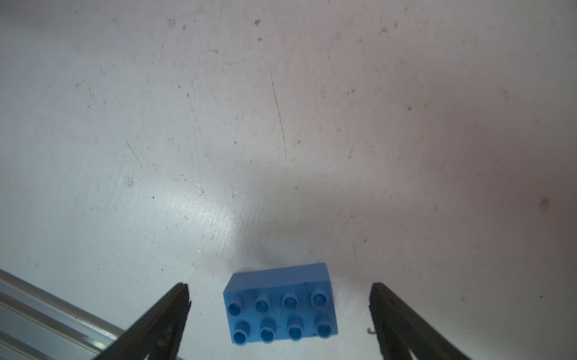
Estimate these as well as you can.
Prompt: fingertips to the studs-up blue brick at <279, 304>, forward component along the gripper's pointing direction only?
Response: 1.0 cm.

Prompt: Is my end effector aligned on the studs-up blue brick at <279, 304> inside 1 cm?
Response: Nope.

